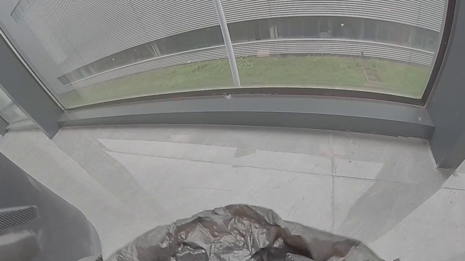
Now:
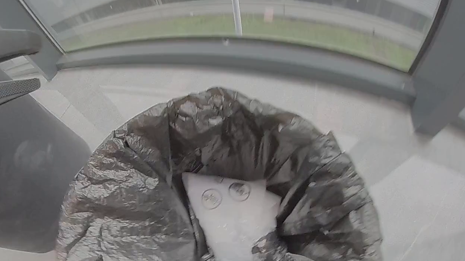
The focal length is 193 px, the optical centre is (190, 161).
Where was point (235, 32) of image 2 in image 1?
[233, 82]
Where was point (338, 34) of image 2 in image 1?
[346, 74]
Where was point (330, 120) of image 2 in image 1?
[352, 173]
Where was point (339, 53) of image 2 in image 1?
[350, 95]
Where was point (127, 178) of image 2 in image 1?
out of view
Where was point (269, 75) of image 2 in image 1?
[279, 129]
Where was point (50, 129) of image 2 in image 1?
[43, 207]
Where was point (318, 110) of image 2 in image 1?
[336, 163]
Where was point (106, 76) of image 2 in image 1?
[107, 135]
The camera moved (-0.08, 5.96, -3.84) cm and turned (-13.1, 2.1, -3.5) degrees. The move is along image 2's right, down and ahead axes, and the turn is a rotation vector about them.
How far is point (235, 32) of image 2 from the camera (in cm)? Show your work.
In image 1: (233, 82)
Lens distortion: too large to triangulate
Depth ≈ 47.4 cm
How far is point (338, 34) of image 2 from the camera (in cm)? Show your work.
In image 1: (346, 74)
Lens distortion: too large to triangulate
Depth ≈ 34.3 cm
